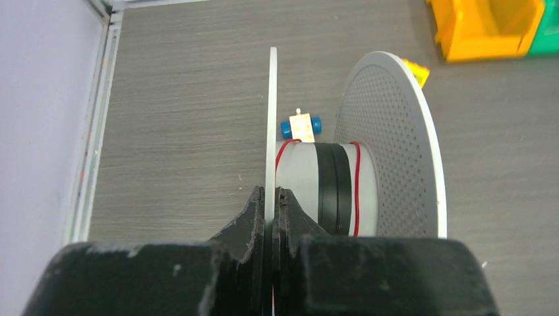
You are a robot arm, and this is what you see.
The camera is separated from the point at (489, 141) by 43.6cm.
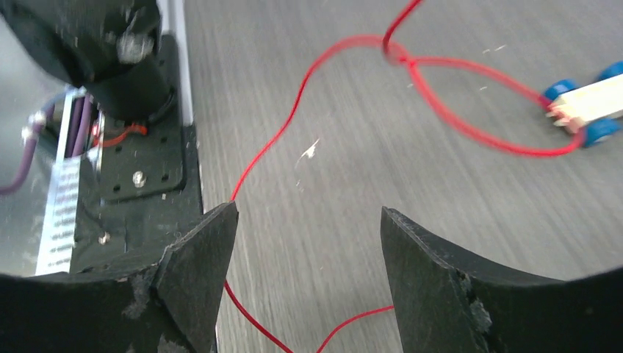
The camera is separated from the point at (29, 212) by 26.2cm.
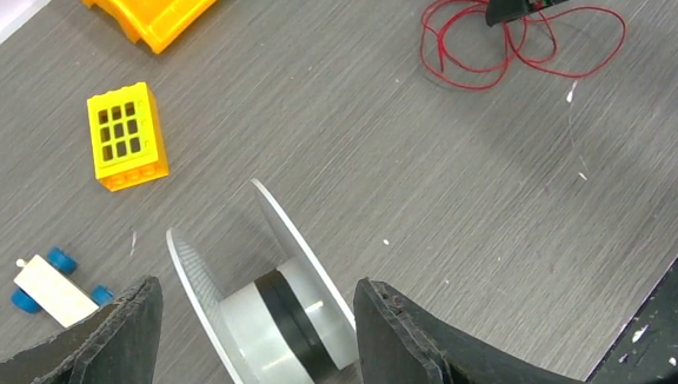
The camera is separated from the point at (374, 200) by 48.2cm.
